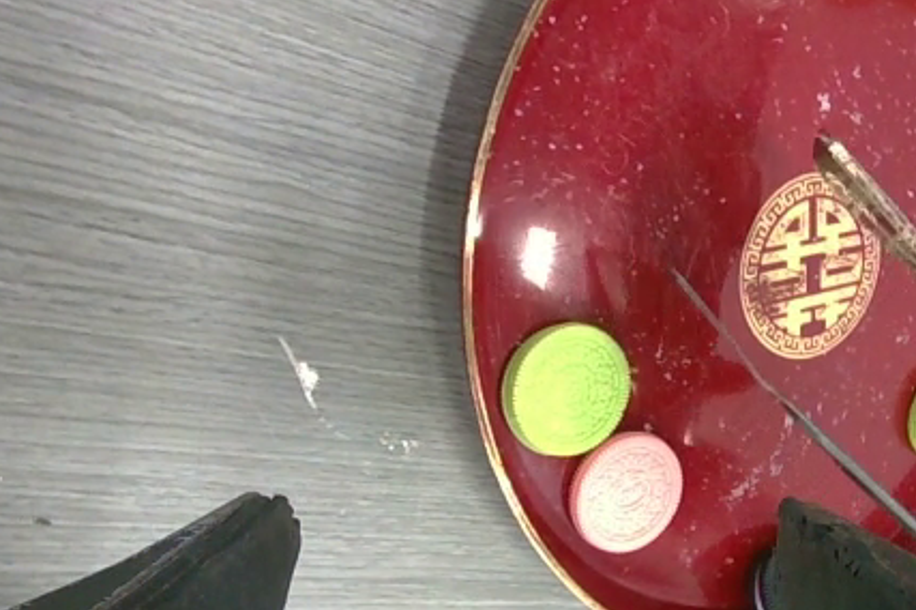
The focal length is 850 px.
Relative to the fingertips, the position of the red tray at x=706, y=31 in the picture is higher.
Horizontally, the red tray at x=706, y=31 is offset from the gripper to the right.
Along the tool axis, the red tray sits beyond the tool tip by 19 cm.
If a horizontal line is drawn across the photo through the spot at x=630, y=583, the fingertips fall above it.
